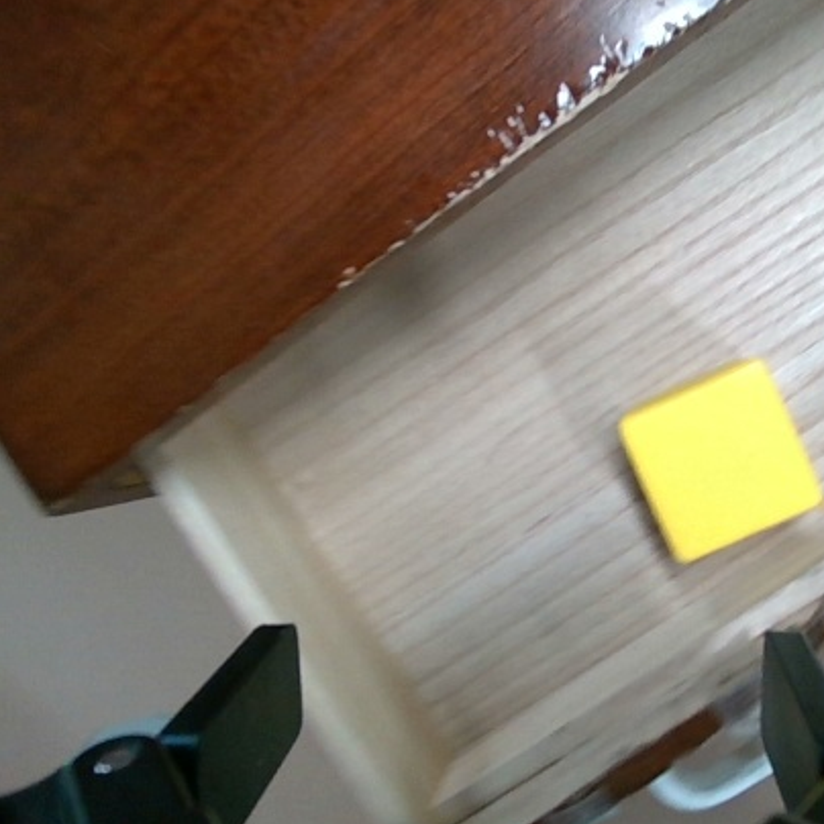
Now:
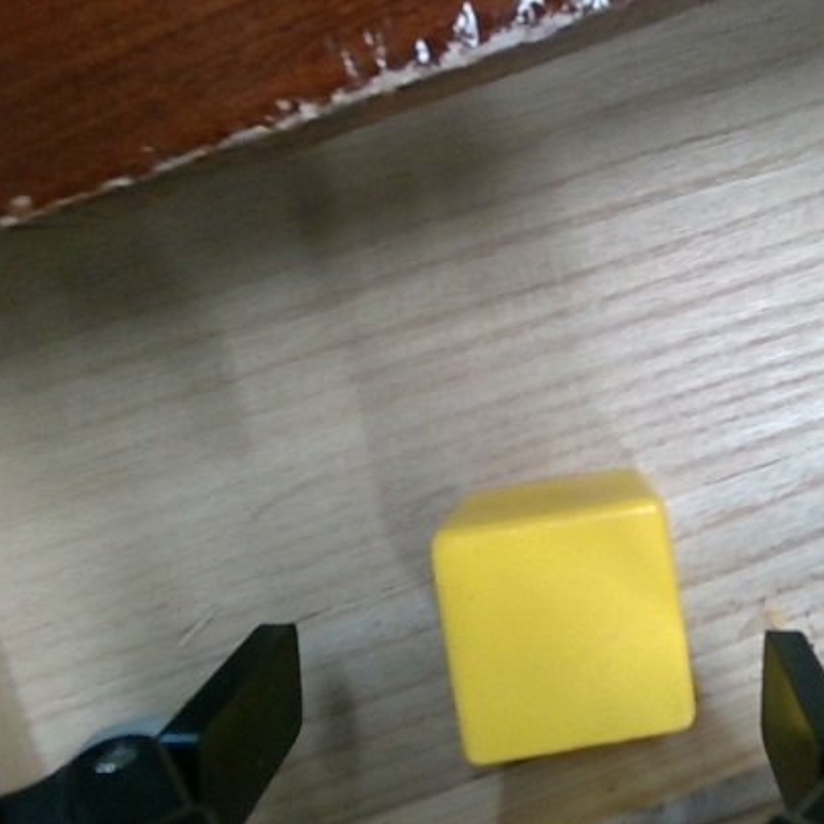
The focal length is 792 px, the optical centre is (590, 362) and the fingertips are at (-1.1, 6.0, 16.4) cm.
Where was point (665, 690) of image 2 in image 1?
[797, 484]
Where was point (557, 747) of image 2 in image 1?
[735, 538]
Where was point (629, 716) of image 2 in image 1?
[778, 506]
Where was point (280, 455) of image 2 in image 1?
[494, 415]
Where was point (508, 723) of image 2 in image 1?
[698, 531]
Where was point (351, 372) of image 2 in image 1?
[527, 344]
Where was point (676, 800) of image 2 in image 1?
out of view
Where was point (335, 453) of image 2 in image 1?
[530, 403]
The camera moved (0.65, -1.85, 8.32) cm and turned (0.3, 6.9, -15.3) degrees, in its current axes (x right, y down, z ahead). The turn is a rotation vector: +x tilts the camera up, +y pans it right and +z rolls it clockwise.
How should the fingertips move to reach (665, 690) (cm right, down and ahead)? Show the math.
Match in image 1: (797, 484)
Lens distortion: small
With the camera's turn undone = (797, 484) rotated by (-0.3, -6.9, 15.3) degrees = (660, 522)
Shift in y = 522 - 690 = -168 px
Pixels from centre = 522 - 362 = 160 px
Depth = (focal length * move down - pixels from centre * move ahead) / shift = (792 * (-1.85) - 160 * 8.32) / (-168) = (-1465.2 - 1331.2) / (-168) = -2796.4 / (-168) = 16.6 cm
Right of the camera = (x - centre x) * depth / focal length = (665 - 590) * 16.6 / 792 = 1.6 cm
Down from the camera = (y - centre y) * depth / focal length = (690 - 362) * 16.6 / 792 = 6.9 cm
From the fingertips = (right, down, depth) - fingertips = (1.6, 6.9, 16.6) - (-1.1, 6.0, 16.4) = (2.7, 0.9, 0.2) cm
If I closed now, would that point be between the fingertips? maybe
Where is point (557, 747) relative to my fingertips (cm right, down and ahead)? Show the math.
Match in image 1: (735, 538)
Lens distortion: small
With the camera's turn undone = (735, 538) rotated by (-0.3, -6.9, 15.3) degrees = (588, 560)
Shift in y = 560 - 747 = -187 px
Pixels from centre = 560 - 362 = 198 px
Depth = (focal length * move down - pixels from centre * move ahead) / shift = (792 * (-1.85) - 198 * 8.32) / (-187) = (-1465.2 - 1647.36) / (-187) = -3112.56 / (-187) = 16.6 cm
Right of the camera = (x - centre x) * depth / focal length = (557 - 590) * 16.6 / 792 = -0.7 cm
Down from the camera = (y - centre y) * depth / focal length = (747 - 362) * 16.6 / 792 = 8.1 cm
From the fingertips = (right, down, depth) - fingertips = (-0.7, 8.1, 16.6) - (-1.1, 6.0, 16.4) = (0.4, 2.1, 0.2) cm
If I closed now, would that point be between the fingertips? no
